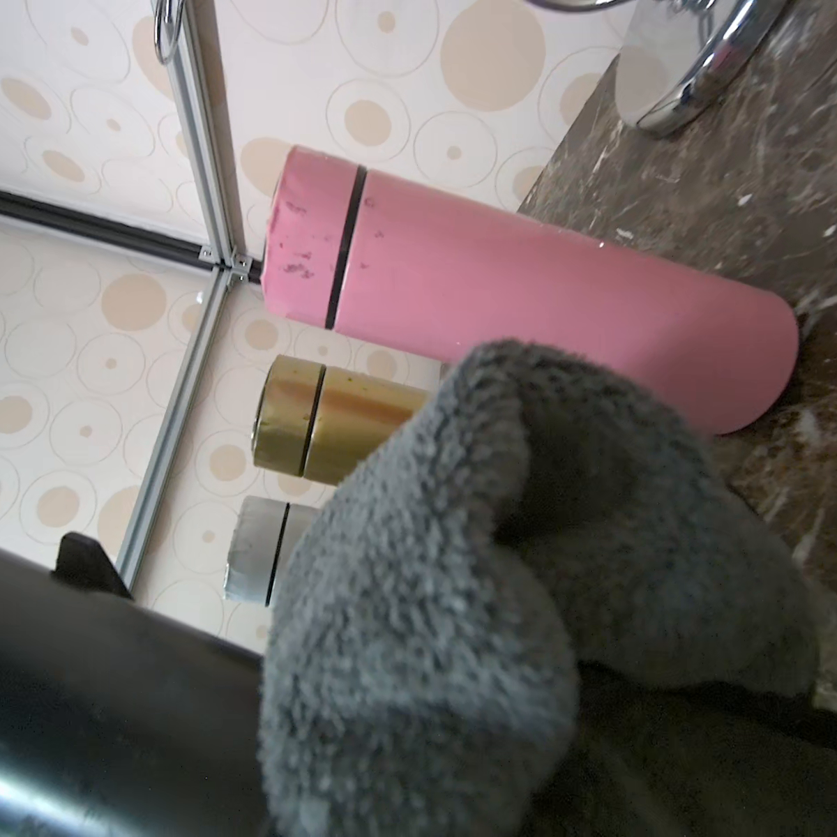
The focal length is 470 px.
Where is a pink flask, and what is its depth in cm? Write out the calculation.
Position in the image: (403, 266)
Opposite edges: (269, 224), (785, 384)
Size in the image = √((785 − 269)² + (384 − 224)²) = 540 px
Real size ≈ 21.5 cm
Distance = focal length × real size ÷ size in the image = 470 × 21.5 ÷ 540 = 18.7 cm
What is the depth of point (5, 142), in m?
0.699
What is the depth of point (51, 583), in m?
0.151
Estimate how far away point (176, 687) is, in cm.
12.8
